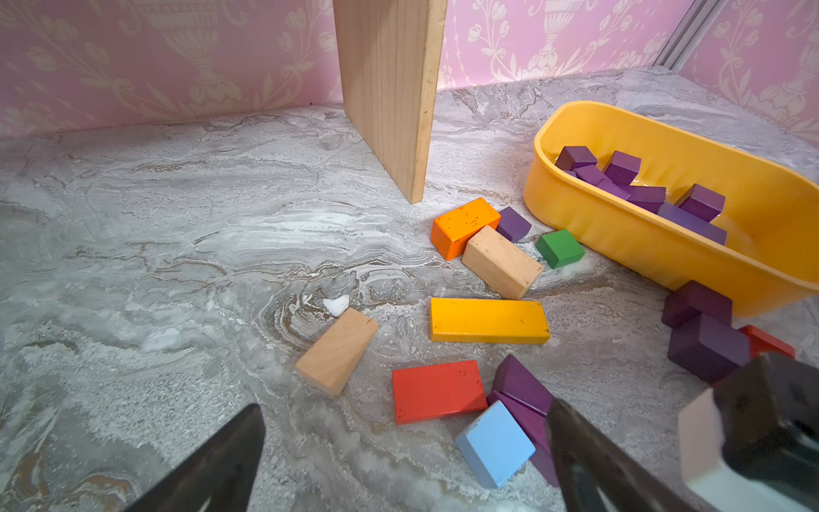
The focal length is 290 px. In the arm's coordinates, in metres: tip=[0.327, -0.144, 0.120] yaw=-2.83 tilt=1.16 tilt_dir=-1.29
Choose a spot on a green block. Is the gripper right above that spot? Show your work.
Green block: at (561, 251)
Where the gripper would land: (393, 456)
Gap right in the picture ≈ 0.152 m
Gap up in the picture ≈ 0.148 m
Picture right, in the arm's axes = (cos(yaw), sin(yaw)) = (cos(-2.83), sin(-2.83)) = (-0.952, -0.307)
Picture up, in the arm's axes = (-sin(yaw), cos(yaw)) = (0.307, -0.952)
Move = gap right × picture right + gap up × picture up = 0.152 × (-0.952, -0.307) + 0.148 × (0.307, -0.952) = (-0.099, -0.188) m
Target = tip + move = (0.327, -0.144) + (-0.099, -0.188) = (0.228, -0.332) m
Length of the move = √((-0.099)² + (-0.188)²) = 0.212 m
Lined up (within 0.02 m)? 0.212 ≥ 0.02, so no
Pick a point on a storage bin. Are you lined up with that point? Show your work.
Storage bin: at (686, 164)
Where the gripper would land: (393, 456)
Gap right in the picture ≈ 0.313 m
Gap up in the picture ≈ 0.247 m
Picture right, in the arm's axes = (cos(yaw), sin(yaw)) = (cos(-2.83), sin(-2.83)) = (-0.952, -0.307)
Picture up, in the arm's axes = (-sin(yaw), cos(yaw)) = (0.307, -0.952)
Move = gap right × picture right + gap up × picture up = 0.313 × (-0.952, -0.307) + 0.247 × (0.307, -0.952) = (-0.222, -0.331) m
Target = tip + move = (0.327, -0.144) + (-0.222, -0.331) = (0.105, -0.475) m
Length of the move = √((-0.222)² + (-0.331)²) = 0.399 m
Lined up (within 0.02 m)? 0.399 ≥ 0.02, so no
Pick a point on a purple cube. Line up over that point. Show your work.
Purple cube: at (701, 201)
Where the gripper would land: (393, 456)
Gap right in the picture ≈ 0.308 m
Gap up in the picture ≈ 0.202 m
Picture right, in the arm's axes = (cos(yaw), sin(yaw)) = (cos(-2.83), sin(-2.83)) = (-0.952, -0.307)
Picture up, in the arm's axes = (-sin(yaw), cos(yaw)) = (0.307, -0.952)
Move = gap right × picture right + gap up × picture up = 0.308 × (-0.952, -0.307) + 0.202 × (0.307, -0.952) = (-0.231, -0.287) m
Target = tip + move = (0.327, -0.144) + (-0.231, -0.287) = (0.096, -0.431) m
Length of the move = √((-0.231)² + (-0.287)²) = 0.368 m
Already lined up (within 0.02 m)? 0.368 ≥ 0.02, so no
